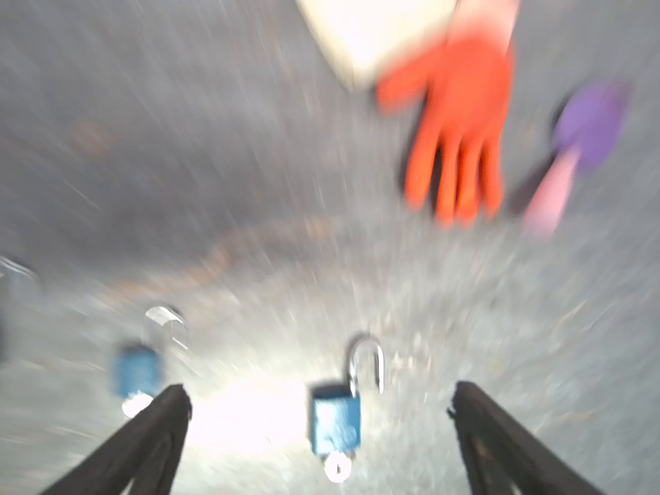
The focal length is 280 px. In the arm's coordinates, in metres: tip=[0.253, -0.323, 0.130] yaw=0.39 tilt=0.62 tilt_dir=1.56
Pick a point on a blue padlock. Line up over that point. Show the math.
Blue padlock: pixel (335, 401)
Spot straight below the gripper: (268, 332)
Error right in the image ≈ 0.052 m
Error up in the image ≈ -0.052 m
Image right, in the arm's axes = (cos(yaw), sin(yaw)) = (cos(0.39), sin(0.39)) = (0.925, 0.380)
Image up, in the arm's axes = (-sin(yaw), cos(yaw)) = (-0.380, 0.925)
Move = error right · image right + error up · image up = 0.052 · (0.925, 0.380) + (-0.052) · (-0.380, 0.925) = (0.068, -0.028) m
Target = tip + move = (0.253, -0.323) + (0.068, -0.028) = (0.321, -0.351) m
Length of the move = √(0.068² + (-0.028)²) = 0.074 m
Lined up already (within 0.02 m)? 0.074 ≥ 0.02, so no
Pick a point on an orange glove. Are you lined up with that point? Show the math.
Orange glove: pixel (461, 71)
Spot straight below the gripper: (268, 332)
Error right in the image ≈ 0.165 m
Error up in the image ≈ 0.210 m
Image right, in the arm's axes = (cos(yaw), sin(yaw)) = (cos(0.39), sin(0.39)) = (0.925, 0.380)
Image up, in the arm's axes = (-sin(yaw), cos(yaw)) = (-0.380, 0.925)
Move = error right · image right + error up · image up = 0.165 · (0.925, 0.380) + 0.210 · (-0.380, 0.925) = (0.073, 0.257) m
Target = tip + move = (0.253, -0.323) + (0.073, 0.257) = (0.326, -0.066) m
Length of the move = √(0.073² + 0.257²) = 0.267 m
Lined up (within 0.02 m)? 0.267 ≥ 0.02, so no
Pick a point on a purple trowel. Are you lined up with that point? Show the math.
Purple trowel: pixel (588, 129)
Spot straight below the gripper: (268, 332)
Error right in the image ≈ 0.337 m
Error up in the image ≈ 0.186 m
Image right, in the arm's axes = (cos(yaw), sin(yaw)) = (cos(0.39), sin(0.39)) = (0.925, 0.380)
Image up, in the arm's axes = (-sin(yaw), cos(yaw)) = (-0.380, 0.925)
Move = error right · image right + error up · image up = 0.337 · (0.925, 0.380) + 0.186 · (-0.380, 0.925) = (0.241, 0.300) m
Target = tip + move = (0.253, -0.323) + (0.241, 0.300) = (0.494, -0.023) m
Length of the move = √(0.241² + 0.300²) = 0.385 m
Lined up (within 0.02 m)? 0.385 ≥ 0.02, so no
